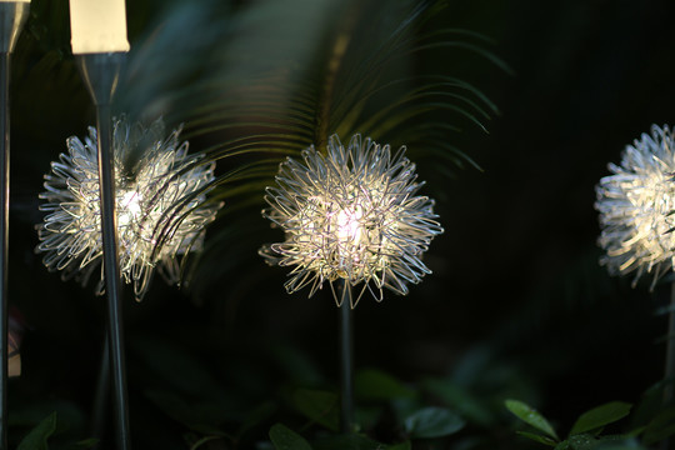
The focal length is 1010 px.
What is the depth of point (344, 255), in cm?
68.8
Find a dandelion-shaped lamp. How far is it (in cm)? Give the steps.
Position in the image: (351, 228)
Edges: (351, 138), (351, 428)
Span in the image = 428 - 138 = 290 px
Physical span ≈ 20.1 cm
Distance from the camera = focal length · physical span / span in the image = 1010 · 20.1 / 290 = 70.0 cm
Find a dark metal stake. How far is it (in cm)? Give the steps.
Position in the image: (346, 361)
Edges: (346, 280), (346, 433)
Span in the image = 433 - 280 = 153 px
Physical span ≈ 11.7 cm
Distance from the camera = focal length · physical span / span in the image = 1010 · 11.7 / 153 = 77.2 cm
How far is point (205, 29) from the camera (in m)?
1.075
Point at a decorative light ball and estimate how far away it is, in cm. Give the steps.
Position in the image: (139, 206)
Edges: (36, 248), (213, 171)
Span in the image = √((213 - 36)² + (248 - 171)²) = 193 px
Physical span ≈ 13.8 cm
Distance from the camera = focal length · physical span / span in the image = 1010 · 13.8 / 193 = 72.2 cm
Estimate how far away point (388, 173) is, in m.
0.697
